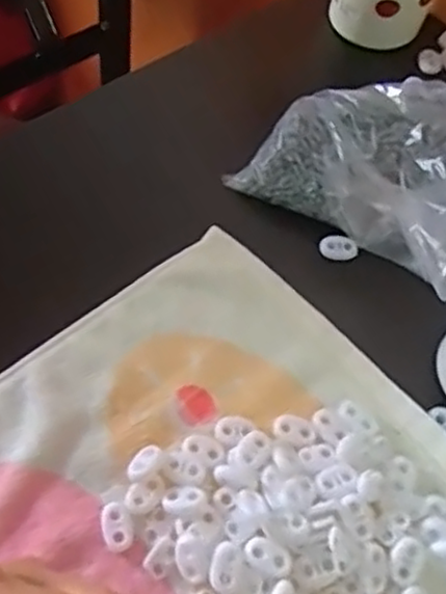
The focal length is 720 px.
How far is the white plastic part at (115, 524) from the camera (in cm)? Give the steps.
Opposite edges: (114, 501), (121, 552)
Physical span ≈ 2.5 cm
Apparent span = √((121 - 114)² + (552 - 501)²) = 51 px
Distance from the camera = focal length · physical span / apparent span = 720 · 2.5 / 51 = 35.3 cm
